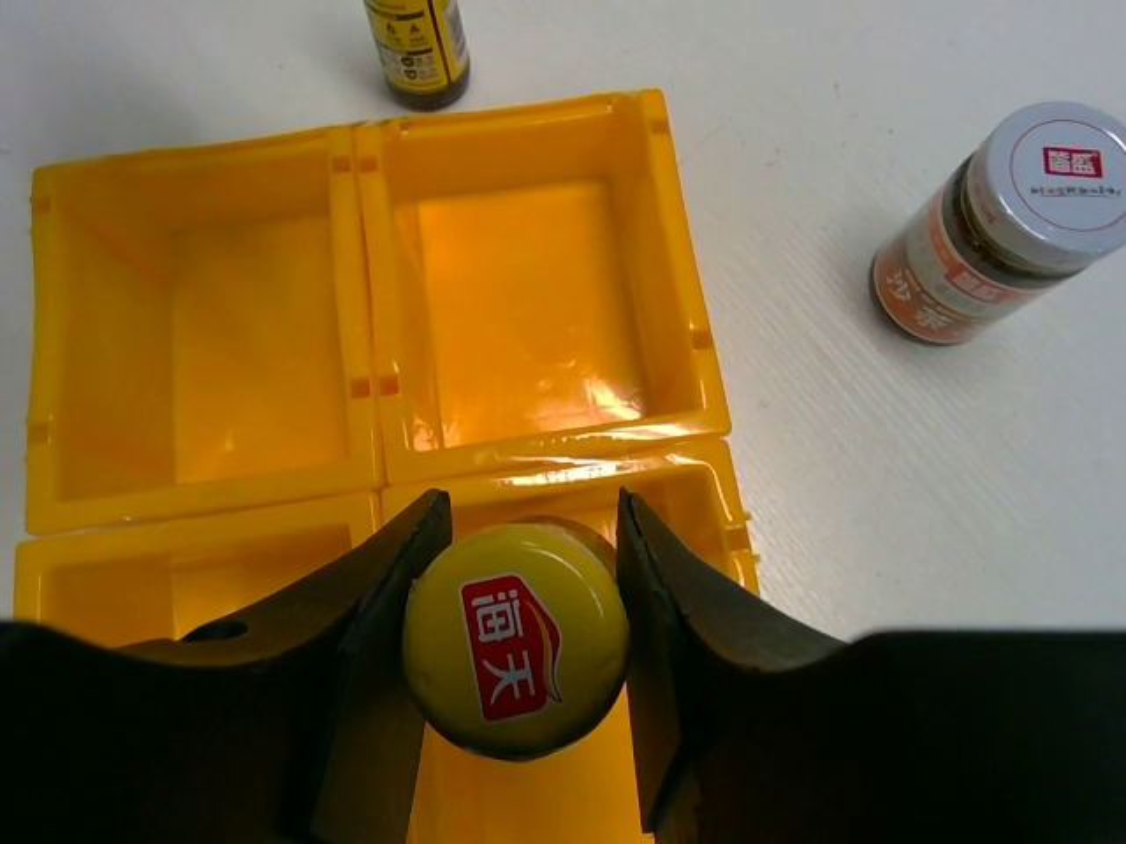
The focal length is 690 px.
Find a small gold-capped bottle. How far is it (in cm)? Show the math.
Location: (417, 43)
Endpoints: (381, 60), (465, 39)
Size in the image = √((465 - 381)² + (60 - 39)²) = 87 px
Actual size ≈ 4.1 cm
Distance from the camera = focal length · actual size / size in the image = 690 · 4.1 / 87 = 32.5 cm
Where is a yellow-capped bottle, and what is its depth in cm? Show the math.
Location: (514, 642)
Endpoints: (492, 528), (537, 757)
Size in the image = √((537 - 492)² + (757 - 528)²) = 233 px
Actual size ≈ 3.3 cm
Distance from the camera = focal length · actual size / size in the image = 690 · 3.3 / 233 = 9.8 cm
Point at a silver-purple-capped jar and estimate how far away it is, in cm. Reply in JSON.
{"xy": [1003, 218], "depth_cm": 24.2}
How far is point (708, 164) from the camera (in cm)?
34.8
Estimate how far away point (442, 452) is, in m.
0.236
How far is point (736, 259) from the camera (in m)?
0.337
